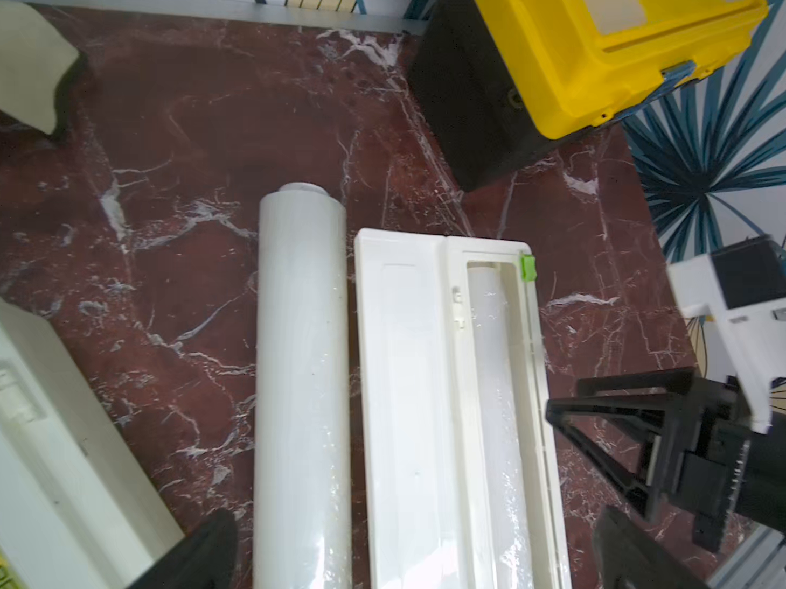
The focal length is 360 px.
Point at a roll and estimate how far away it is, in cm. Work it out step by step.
Pixel: (302, 435)
Edge pixels: (256, 412), (348, 412)
Apparent size = 348 - 256 = 92 px
True size: about 6.3 cm
Depth = focal length * true size / apparent size = 360 * 6.3 / 92 = 24.7 cm
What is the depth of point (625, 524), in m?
0.084
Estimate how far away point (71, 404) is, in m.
0.204
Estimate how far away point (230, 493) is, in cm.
27.7
